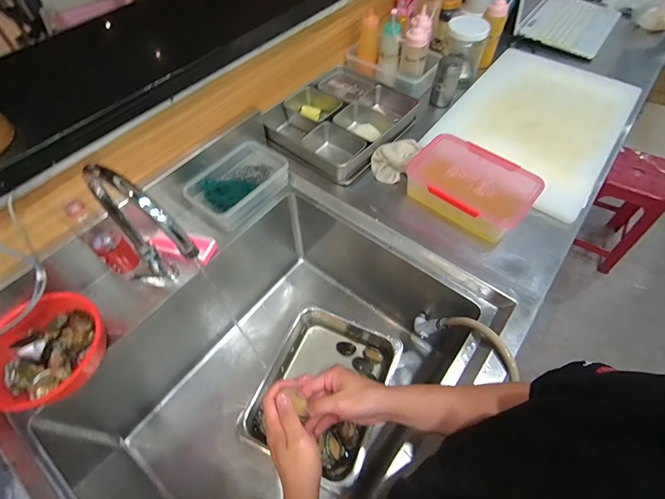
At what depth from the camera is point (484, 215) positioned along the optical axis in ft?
2.288

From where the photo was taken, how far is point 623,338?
1.626 m

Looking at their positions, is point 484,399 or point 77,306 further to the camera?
point 77,306

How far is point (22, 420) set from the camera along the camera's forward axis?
0.588 meters

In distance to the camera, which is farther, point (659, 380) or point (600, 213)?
point (600, 213)

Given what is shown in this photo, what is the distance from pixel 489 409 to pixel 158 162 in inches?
28.78

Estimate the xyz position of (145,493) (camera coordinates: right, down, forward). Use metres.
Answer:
(-0.383, 0.498, 0.718)

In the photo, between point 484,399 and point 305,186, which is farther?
point 305,186

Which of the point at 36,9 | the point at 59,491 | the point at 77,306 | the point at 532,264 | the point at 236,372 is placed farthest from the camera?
the point at 36,9

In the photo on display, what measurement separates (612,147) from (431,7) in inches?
23.95

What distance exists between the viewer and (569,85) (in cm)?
99.9

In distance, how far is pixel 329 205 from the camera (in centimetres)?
81.7

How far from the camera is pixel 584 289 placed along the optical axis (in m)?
1.656

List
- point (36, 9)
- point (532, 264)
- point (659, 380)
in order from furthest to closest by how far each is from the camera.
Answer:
1. point (36, 9)
2. point (532, 264)
3. point (659, 380)

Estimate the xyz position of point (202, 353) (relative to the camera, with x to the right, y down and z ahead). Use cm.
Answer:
(-35.1, 28.2, 95.0)

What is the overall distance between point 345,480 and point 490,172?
28.34 inches

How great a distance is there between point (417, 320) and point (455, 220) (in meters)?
0.249

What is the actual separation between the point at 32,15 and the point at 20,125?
171.9 centimetres

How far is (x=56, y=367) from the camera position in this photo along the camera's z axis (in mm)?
601

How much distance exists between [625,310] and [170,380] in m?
1.901

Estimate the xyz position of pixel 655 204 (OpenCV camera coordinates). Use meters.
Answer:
(1.214, -0.169, 1.321)

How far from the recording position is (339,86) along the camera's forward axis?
98.8 cm

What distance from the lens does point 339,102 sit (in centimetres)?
95.2
